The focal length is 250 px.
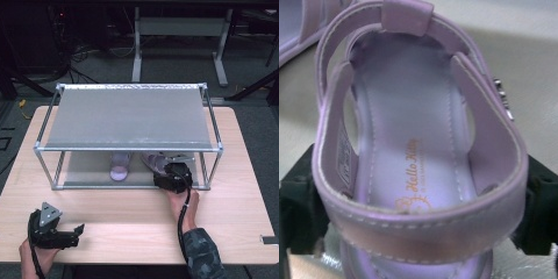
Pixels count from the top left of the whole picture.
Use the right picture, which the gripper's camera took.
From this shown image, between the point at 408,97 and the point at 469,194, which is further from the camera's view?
the point at 408,97

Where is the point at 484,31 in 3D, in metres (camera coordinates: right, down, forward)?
(0.049, -0.081, 0.196)

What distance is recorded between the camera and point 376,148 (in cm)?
11.9

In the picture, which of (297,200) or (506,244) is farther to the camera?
(506,244)

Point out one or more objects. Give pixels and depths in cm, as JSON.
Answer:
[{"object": "lilac sandal", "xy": [416, 157], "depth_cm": 11.5}]

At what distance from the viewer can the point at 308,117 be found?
146 millimetres

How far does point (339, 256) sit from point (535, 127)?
0.400 feet

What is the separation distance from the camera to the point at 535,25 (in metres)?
0.202

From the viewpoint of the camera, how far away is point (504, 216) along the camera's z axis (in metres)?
0.064

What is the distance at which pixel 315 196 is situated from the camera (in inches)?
2.66

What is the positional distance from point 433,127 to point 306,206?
0.079m

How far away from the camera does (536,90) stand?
165 millimetres

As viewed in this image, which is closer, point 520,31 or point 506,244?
point 506,244

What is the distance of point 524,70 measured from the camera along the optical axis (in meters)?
0.175

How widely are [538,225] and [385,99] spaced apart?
0.096 metres

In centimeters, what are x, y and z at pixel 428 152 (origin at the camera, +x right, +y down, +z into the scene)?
(0.4, 0.6, 11.7)

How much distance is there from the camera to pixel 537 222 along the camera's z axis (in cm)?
7.4

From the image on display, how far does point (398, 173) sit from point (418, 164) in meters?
0.010
